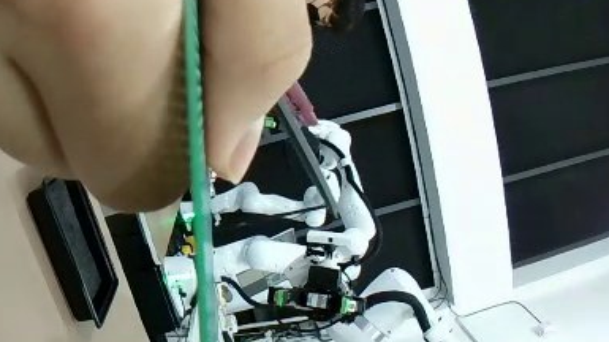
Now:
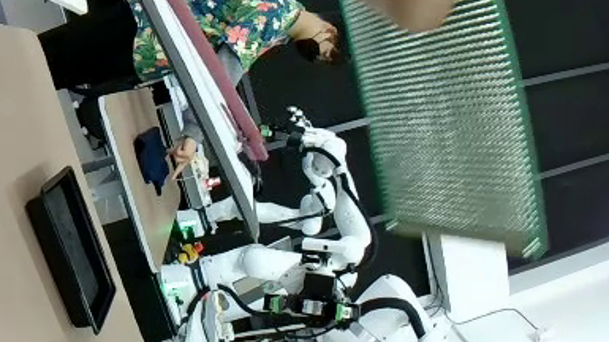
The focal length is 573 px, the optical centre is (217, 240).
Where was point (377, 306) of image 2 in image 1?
[382, 299]
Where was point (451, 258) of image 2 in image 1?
[455, 251]
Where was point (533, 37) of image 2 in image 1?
[538, 30]
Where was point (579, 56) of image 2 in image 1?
[583, 49]
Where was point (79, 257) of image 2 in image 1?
[82, 249]
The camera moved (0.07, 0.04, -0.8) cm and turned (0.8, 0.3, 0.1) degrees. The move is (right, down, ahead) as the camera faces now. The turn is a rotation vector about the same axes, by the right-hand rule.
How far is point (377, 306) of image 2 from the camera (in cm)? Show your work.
In image 1: (382, 299)
Lens distortion: small
With the camera's turn undone = (382, 299) rotated by (-0.8, -0.3, -0.1) degrees = (379, 307)
Disparity in x = 379 - 377 = 2 px, too small to triangulate
Depth ≈ 94.4 cm
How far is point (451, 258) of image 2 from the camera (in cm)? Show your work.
In image 1: (455, 251)
Lens distortion: too large to triangulate
Depth ≈ 456.2 cm
